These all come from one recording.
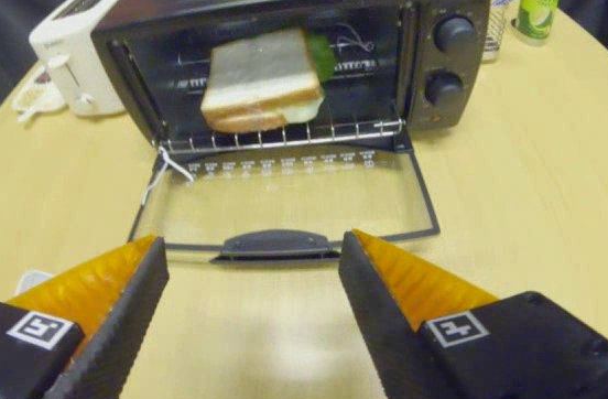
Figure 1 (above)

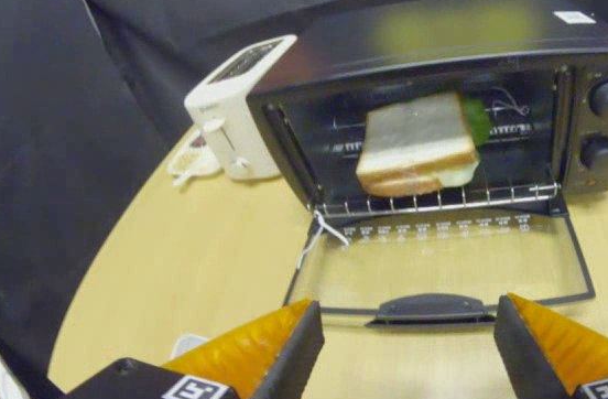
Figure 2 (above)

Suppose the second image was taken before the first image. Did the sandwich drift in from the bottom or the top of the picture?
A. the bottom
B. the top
A
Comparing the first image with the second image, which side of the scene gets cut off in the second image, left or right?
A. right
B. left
A
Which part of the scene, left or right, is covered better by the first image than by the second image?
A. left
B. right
B
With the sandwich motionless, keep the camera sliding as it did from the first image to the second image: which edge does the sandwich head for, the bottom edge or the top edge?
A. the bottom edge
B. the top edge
A
